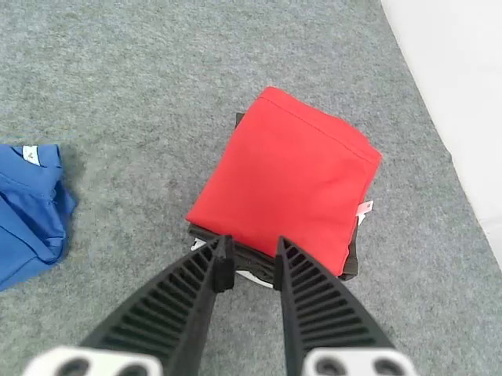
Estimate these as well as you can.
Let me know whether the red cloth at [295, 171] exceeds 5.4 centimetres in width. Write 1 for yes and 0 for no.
1
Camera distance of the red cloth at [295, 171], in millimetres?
334 millimetres.
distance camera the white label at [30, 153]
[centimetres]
30.5 centimetres.
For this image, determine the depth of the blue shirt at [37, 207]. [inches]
11.7 inches.
